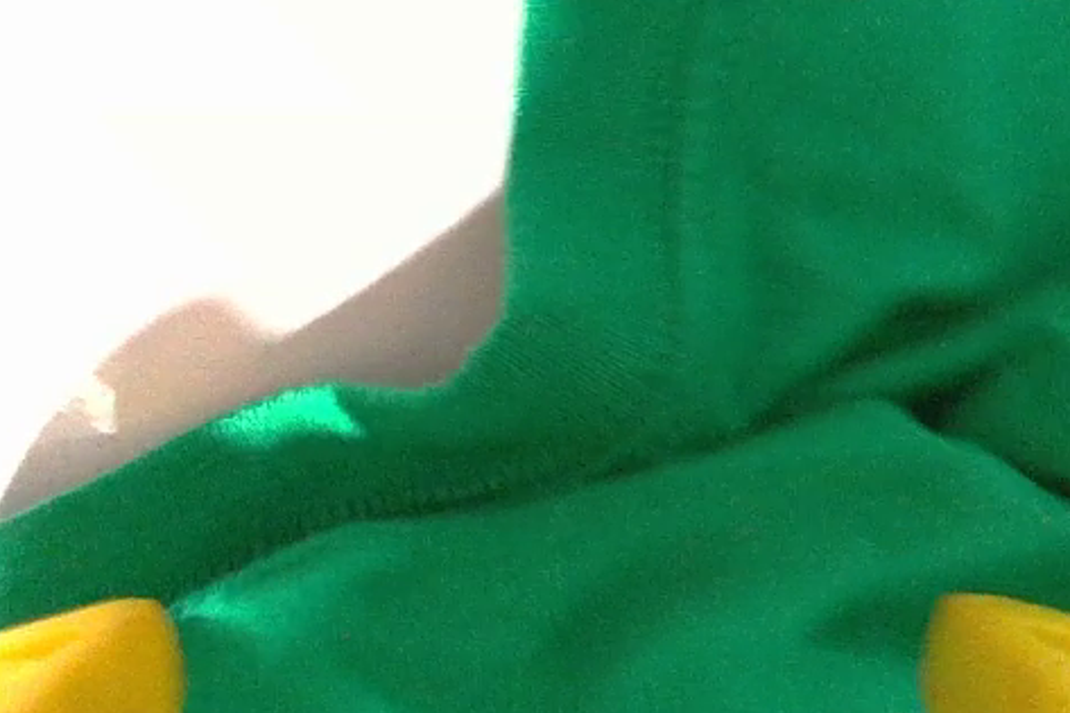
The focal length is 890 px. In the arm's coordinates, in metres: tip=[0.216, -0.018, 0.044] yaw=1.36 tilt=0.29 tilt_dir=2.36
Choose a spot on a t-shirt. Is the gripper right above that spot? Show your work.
T-shirt: pixel (824, 225)
Spot straight below the gripper: (522, 561)
Error right in the image ≈ 0.039 m
Error up in the image ≈ 0.041 m
Image right, in the arm's axes = (cos(yaw), sin(yaw)) = (cos(1.36), sin(1.36)) = (0.209, 0.978)
Image up, in the arm's axes = (-sin(yaw), cos(yaw)) = (-0.978, 0.209)
Move = error right × image right + error up × image up = 0.039 × (0.209, 0.978) + 0.041 × (-0.978, 0.209) = (-0.032, 0.047) m
New position = tip + move = (0.216, -0.018) + (-0.032, 0.047) = (0.184, 0.029) m
Distance to move = √((-0.032)² + 0.047²) = 0.057 m
Lined up (within 0.02 m)? 0.057 ≥ 0.02, so no
